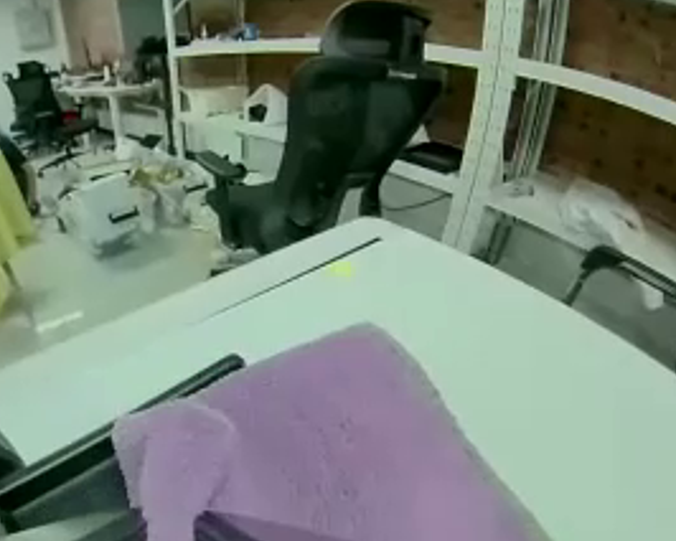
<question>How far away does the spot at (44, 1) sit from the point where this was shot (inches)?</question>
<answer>Around 154.4 inches.</answer>
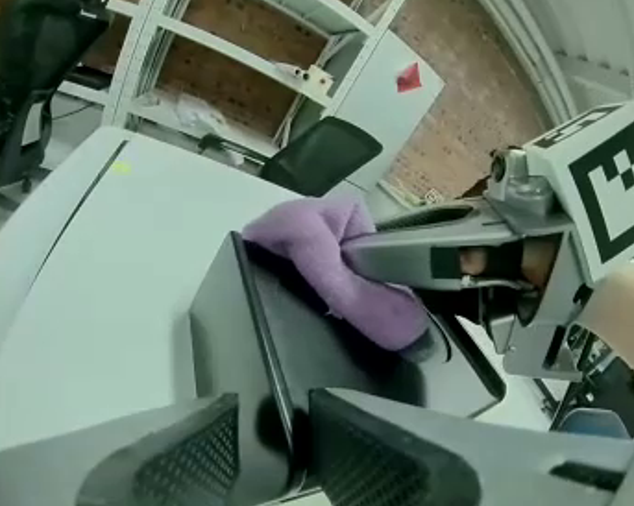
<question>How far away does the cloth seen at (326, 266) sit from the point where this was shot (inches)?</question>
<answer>Around 7.1 inches.</answer>
